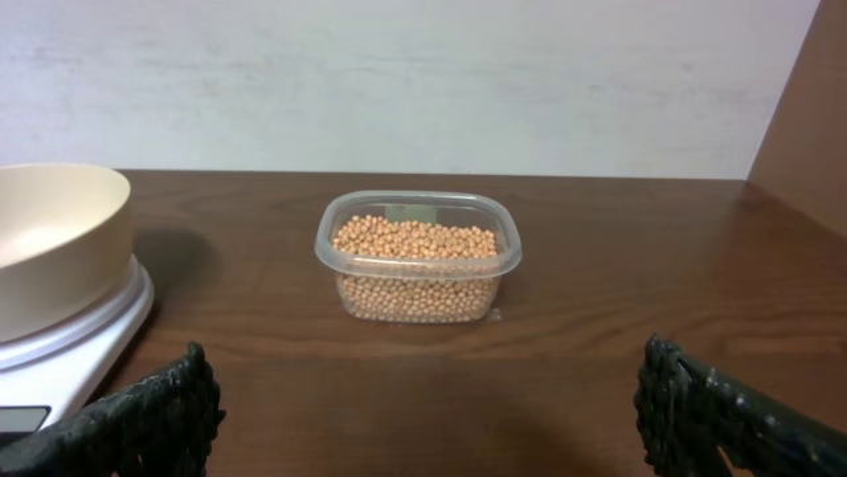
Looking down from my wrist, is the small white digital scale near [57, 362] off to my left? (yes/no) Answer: Yes.
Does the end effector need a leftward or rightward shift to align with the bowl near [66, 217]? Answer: Left.
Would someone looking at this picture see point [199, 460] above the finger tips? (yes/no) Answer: No.
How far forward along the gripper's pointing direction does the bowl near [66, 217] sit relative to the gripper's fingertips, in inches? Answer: Approximately 9.8 inches.
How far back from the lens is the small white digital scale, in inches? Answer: Approximately 10.8 inches.
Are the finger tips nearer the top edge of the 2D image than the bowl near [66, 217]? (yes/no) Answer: No.
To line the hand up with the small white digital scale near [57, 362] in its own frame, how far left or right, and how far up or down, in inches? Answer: 9.3 inches left, 4.6 inches down.
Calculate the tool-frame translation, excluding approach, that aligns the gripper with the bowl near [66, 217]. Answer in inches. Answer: 11.4 inches left, 2.3 inches down.
